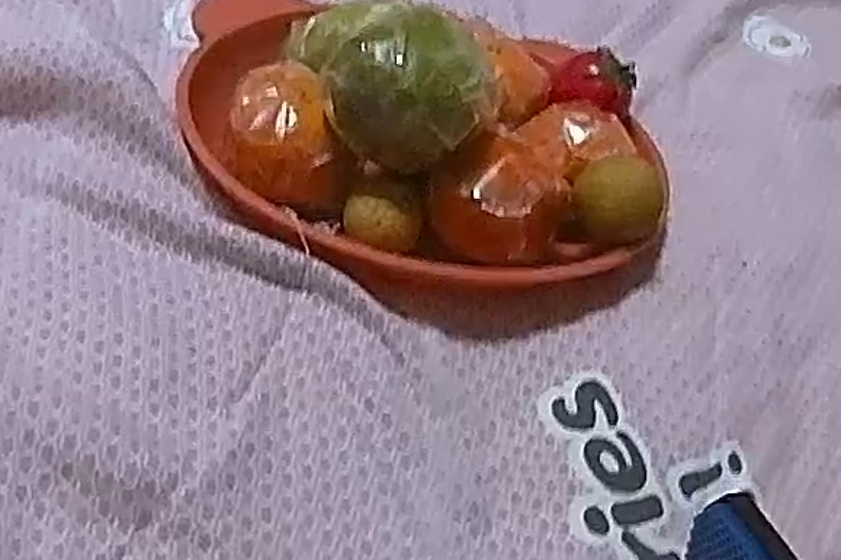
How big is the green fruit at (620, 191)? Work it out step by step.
Actual size ≈ 2.6 cm
Opposite edges: (620, 155), (620, 245)
Size in the image = 245 - 155 = 90 px
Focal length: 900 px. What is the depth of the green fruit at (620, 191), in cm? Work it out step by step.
Distance = focal length × actual size / size in the image = 900 × 2.6 / 90 = 26.0 cm
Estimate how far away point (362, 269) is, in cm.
23.4
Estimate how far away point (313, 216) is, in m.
0.256
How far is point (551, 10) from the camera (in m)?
0.354
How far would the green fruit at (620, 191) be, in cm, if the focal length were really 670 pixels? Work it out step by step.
Distance = focal length × actual size / size in the image = 670 × 2.6 / 90 = 19.4 cm
